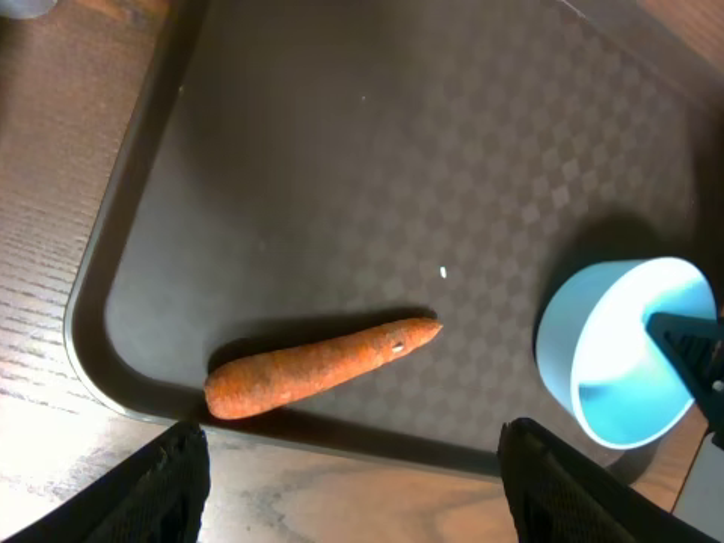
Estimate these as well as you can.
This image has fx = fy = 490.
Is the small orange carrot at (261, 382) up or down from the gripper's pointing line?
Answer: In the end effector's frame, the vertical direction toward the small orange carrot at (261, 382) is down.
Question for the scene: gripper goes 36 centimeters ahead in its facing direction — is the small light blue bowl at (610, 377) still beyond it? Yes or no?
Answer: No
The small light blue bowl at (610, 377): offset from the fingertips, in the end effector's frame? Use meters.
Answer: In the tool frame, the offset from the fingertips to the small light blue bowl at (610, 377) is 0.182 meters to the right, 0.145 meters down and 0.204 meters forward.
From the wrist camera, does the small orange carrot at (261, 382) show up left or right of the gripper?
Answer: Going by the photo, left.
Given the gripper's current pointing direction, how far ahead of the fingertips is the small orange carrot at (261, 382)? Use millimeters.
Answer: That'd be 114 millimeters.
